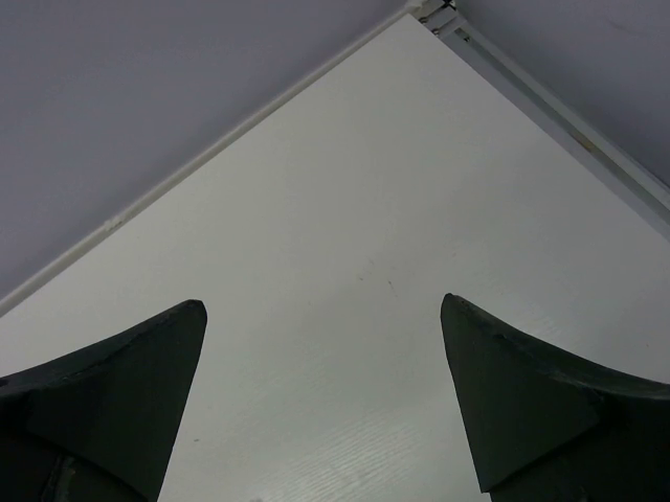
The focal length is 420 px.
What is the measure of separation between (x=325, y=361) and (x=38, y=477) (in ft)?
1.07

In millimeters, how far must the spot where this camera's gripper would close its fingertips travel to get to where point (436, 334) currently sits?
234

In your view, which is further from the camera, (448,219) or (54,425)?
(448,219)

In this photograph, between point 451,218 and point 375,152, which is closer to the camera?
point 451,218

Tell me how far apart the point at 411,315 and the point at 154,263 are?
328 mm

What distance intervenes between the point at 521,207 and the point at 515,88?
0.462ft

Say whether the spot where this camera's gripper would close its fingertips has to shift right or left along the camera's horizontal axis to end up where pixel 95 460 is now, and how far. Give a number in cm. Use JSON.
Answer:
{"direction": "left", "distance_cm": 4.4}

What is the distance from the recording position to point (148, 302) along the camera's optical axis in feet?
1.61

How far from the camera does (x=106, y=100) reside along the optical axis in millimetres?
454

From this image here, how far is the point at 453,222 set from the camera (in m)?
0.39

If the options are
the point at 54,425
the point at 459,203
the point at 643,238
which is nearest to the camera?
the point at 54,425

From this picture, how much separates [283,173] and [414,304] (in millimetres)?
226

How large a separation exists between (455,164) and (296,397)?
27.3 cm

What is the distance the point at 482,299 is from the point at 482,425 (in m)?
0.26

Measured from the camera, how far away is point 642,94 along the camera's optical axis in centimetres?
32.8

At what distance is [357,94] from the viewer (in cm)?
49.4

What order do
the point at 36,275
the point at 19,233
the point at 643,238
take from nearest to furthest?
the point at 643,238 < the point at 19,233 < the point at 36,275

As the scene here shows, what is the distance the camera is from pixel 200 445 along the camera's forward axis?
399mm

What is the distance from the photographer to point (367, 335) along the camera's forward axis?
380mm

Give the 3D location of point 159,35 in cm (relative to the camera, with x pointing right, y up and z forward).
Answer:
(-18.4, 22.8, 42.6)

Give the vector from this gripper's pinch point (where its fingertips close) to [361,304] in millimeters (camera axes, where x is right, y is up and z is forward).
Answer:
(29, -29, 244)

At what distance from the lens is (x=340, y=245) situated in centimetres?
42.5

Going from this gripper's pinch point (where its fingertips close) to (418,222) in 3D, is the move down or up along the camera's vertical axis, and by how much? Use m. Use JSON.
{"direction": "up", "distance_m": 0.050}

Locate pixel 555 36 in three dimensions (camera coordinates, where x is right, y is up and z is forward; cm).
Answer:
(20.4, 20.4, 38.2)

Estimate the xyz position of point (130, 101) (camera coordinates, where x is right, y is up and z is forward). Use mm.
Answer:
(-235, 173, 467)

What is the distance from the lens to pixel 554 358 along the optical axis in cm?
9.0

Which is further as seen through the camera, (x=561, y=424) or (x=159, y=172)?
(x=159, y=172)
